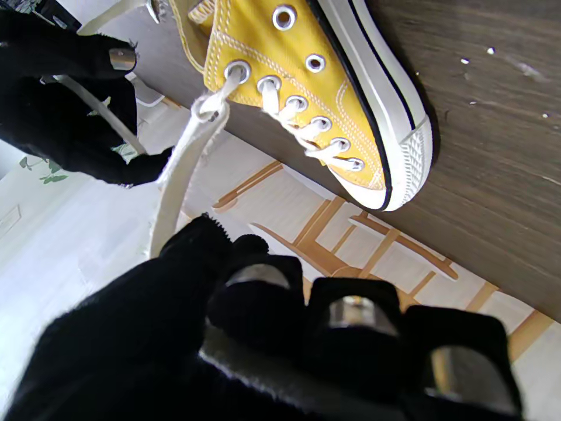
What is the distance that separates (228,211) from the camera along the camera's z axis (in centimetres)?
50.0

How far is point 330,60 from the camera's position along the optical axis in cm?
14.4

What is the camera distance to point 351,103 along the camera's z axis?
158 millimetres

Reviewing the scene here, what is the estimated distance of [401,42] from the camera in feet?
0.493

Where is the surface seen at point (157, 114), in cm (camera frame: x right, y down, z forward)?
(-27.3, -21.0, 70.9)

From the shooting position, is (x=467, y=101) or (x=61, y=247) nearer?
(x=467, y=101)

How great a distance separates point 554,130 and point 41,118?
0.860 feet

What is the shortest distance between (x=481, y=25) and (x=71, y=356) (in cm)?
15.4

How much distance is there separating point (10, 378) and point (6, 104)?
552 mm

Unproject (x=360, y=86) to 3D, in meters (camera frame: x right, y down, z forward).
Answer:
(0.036, -0.056, 0.148)

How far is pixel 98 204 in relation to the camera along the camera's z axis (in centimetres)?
61.6

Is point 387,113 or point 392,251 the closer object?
point 387,113

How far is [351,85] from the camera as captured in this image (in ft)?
0.489

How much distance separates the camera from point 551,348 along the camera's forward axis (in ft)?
0.913

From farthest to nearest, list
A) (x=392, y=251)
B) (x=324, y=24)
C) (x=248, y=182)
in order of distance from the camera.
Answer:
(x=248, y=182) → (x=392, y=251) → (x=324, y=24)

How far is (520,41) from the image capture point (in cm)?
11.1

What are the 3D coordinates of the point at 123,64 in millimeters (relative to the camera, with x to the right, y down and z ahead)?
(-95, -87, 193)

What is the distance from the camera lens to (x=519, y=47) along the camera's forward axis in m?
0.113

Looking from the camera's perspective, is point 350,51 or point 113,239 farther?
point 113,239

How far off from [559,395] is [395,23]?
32.3 centimetres

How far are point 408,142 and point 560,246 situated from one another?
0.373ft

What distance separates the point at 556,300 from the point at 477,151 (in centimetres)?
16.9

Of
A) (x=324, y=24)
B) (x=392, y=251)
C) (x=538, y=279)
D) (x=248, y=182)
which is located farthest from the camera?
(x=248, y=182)
